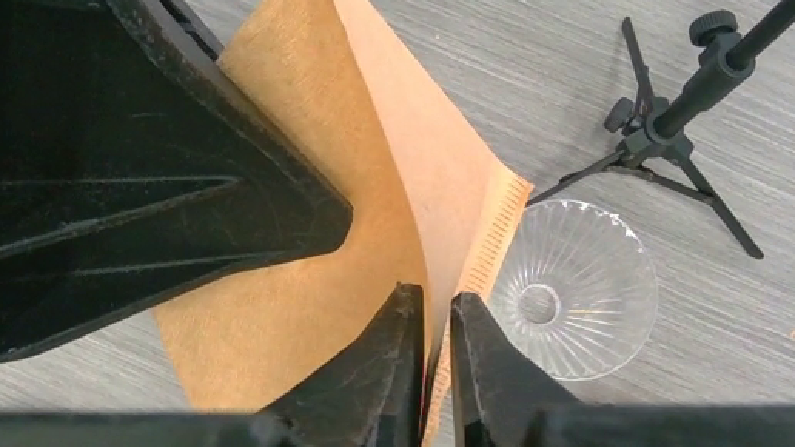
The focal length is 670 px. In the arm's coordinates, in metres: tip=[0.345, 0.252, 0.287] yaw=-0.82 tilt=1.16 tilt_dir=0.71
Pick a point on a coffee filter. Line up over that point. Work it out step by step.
Coffee filter: pixel (344, 142)
Going straight down, the gripper lands at: (434, 306)
Error right in the picture ≈ -0.020 m
Error up in the picture ≈ 0.031 m
Picture right, in the arm's axes = (cos(yaw), sin(yaw)) = (cos(-0.82), sin(-0.82)) = (0.682, -0.731)
Picture up, in the arm's axes = (-sin(yaw), cos(yaw)) = (0.731, 0.682)
Move = error right × picture right + error up × picture up = -0.020 × (0.682, -0.731) + 0.031 × (0.731, 0.682) = (0.009, 0.036) m
Target = tip + move = (0.345, 0.252) + (0.009, 0.036) = (0.354, 0.288) m
Length of the move = √(0.009² + 0.036²) = 0.037 m
Lined up before the move (within 0.02 m)? 0.037 ≥ 0.02, so no
